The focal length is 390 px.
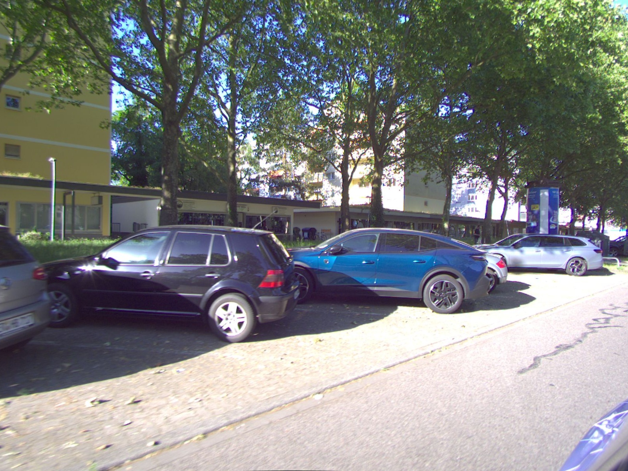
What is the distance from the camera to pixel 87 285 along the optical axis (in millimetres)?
5136

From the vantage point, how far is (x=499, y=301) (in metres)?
8.46

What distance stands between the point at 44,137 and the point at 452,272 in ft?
84.0

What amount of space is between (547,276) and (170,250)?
12.8 metres

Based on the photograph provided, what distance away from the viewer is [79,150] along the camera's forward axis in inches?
967

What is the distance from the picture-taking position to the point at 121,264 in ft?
16.8

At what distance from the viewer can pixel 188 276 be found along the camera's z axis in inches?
197

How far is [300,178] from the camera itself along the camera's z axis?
59.5m

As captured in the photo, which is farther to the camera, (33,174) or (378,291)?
(33,174)

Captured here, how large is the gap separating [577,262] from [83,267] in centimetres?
1601

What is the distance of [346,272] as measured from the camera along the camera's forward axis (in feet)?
24.3

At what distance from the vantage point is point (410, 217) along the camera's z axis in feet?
163

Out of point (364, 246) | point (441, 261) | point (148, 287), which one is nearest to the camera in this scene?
point (148, 287)

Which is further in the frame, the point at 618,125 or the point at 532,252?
the point at 618,125

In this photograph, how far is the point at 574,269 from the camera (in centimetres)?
1476

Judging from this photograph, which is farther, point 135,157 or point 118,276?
point 135,157

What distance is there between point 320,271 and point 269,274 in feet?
8.21

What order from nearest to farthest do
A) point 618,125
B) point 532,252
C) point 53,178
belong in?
point 532,252
point 53,178
point 618,125

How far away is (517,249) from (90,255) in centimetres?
1429

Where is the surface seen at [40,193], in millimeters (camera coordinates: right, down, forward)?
(-16792, -2492, 23066)

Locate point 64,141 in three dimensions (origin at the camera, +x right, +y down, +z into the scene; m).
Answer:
(-15.89, -5.74, 23.91)

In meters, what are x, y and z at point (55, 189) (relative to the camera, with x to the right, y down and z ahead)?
(-14.96, -2.56, 21.81)

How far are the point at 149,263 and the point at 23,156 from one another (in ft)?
77.0
